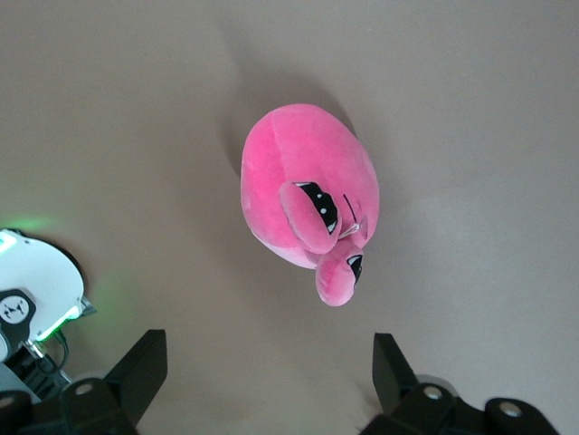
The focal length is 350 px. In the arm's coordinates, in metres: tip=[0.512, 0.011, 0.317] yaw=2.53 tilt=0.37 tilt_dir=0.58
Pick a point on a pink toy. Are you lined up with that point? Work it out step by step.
Pink toy: pixel (303, 194)
Spot straight below the gripper: (300, 237)
Gap right in the image ≈ 0.000 m
Gap up in the image ≈ 0.027 m
Image right, in the arm's axes = (cos(yaw), sin(yaw)) = (cos(2.53), sin(2.53)) = (-0.819, 0.574)
Image up, in the arm's axes = (-sin(yaw), cos(yaw)) = (-0.574, -0.819)
Move = gap right * image right + gap up * image up = 0.000 * (-0.819, 0.574) + 0.027 * (-0.574, -0.819) = (-0.015, -0.022) m
Goal = tip + move = (0.512, 0.011) + (-0.015, -0.022) = (0.497, -0.011) m
Length of the move = sqrt((-0.015)^2 + (-0.022)^2) = 0.027 m
Lined up (within 0.02 m)? 0.027 >= 0.02, so no
